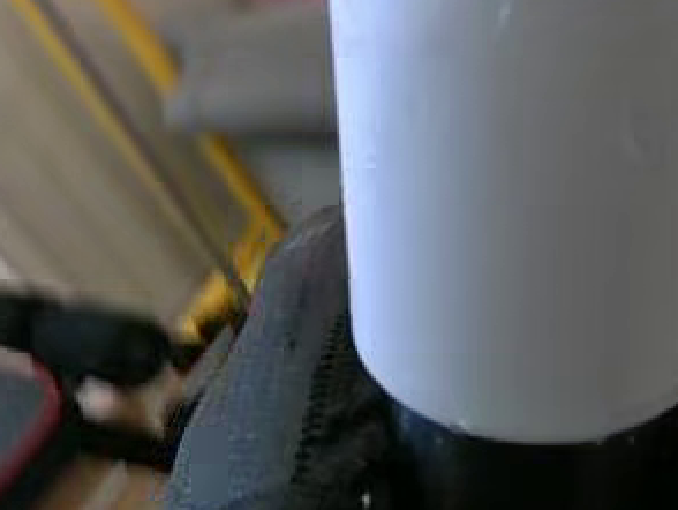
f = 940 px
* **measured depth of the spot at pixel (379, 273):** 2.4 inches
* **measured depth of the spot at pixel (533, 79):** 2.3 inches
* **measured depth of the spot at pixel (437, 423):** 2.5 inches
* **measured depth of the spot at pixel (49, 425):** 27.5 inches
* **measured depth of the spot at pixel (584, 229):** 2.4 inches
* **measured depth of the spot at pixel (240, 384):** 2.7 inches
